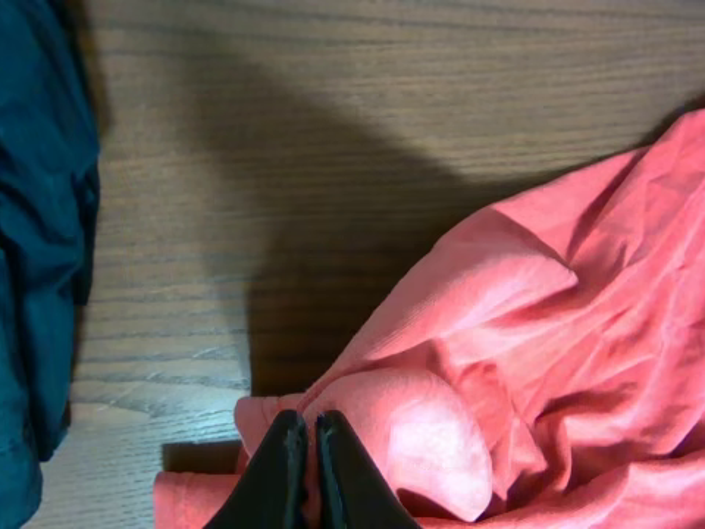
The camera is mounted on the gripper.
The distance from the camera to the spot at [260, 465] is 2.7 in.
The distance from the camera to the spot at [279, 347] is 10.5 in.
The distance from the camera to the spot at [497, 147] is 11.3 in.
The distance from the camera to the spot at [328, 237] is 10.6 in.
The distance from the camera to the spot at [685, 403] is 11.7 in.
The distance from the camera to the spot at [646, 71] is 12.0 in.
